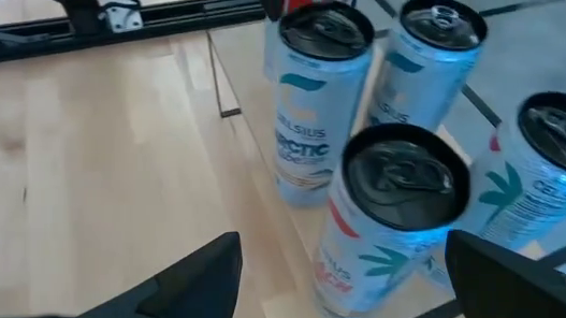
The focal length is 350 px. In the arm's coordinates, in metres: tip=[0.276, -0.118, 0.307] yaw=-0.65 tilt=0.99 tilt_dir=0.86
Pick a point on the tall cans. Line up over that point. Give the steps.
Tall cans: pixel (394, 214)
Spot straight below the gripper: below the picture
Offset right in the picture ≈ 0.025 m
Offset up in the picture ≈ 0.024 m
Picture right, in the arm's axes = (cos(yaw), sin(yaw)) = (cos(-0.65), sin(-0.65)) = (0.796, -0.605)
Picture up, in the arm's axes = (-sin(yaw), cos(yaw)) = (0.605, 0.796)
Move = offset right × picture right + offset up × picture up = 0.025 × (0.796, -0.605) + 0.024 × (0.605, 0.796) = (0.034, 0.004) m
New position = tip + move = (0.276, -0.118) + (0.034, 0.004) = (0.310, -0.114) m
Distance to move = √(0.034² + 0.004²) = 0.034 m
Lined up before the move (within 0.02 m)? 0.034 ≥ 0.02, so no
